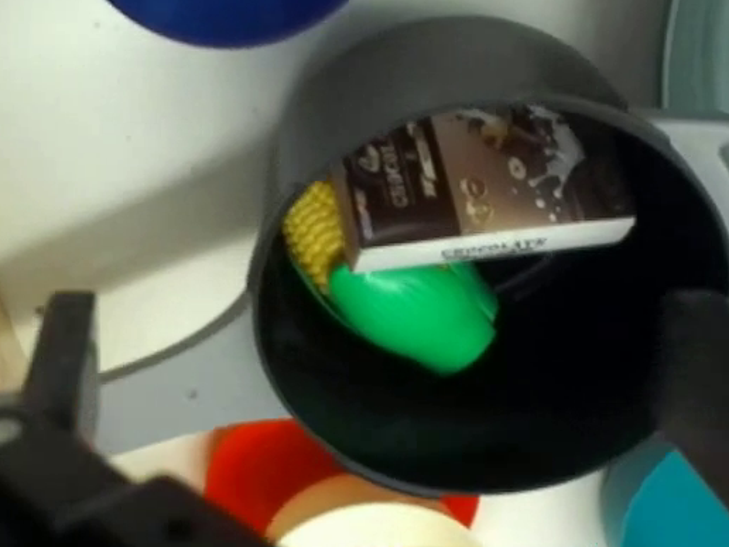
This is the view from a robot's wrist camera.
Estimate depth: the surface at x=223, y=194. 33.2 cm
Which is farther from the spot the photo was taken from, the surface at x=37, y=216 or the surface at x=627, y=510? the surface at x=627, y=510
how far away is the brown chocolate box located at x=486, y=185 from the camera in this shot 28.4 cm
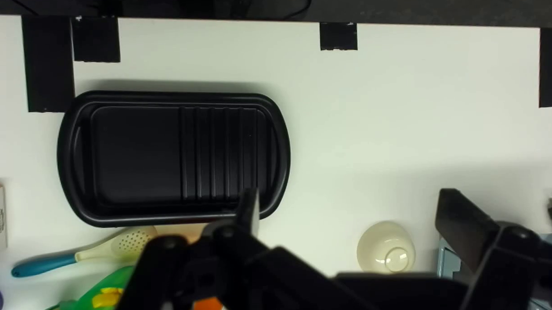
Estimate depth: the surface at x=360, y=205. 45.2 cm
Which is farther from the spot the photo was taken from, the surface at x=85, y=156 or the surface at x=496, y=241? the surface at x=85, y=156
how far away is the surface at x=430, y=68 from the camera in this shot 44.4 cm
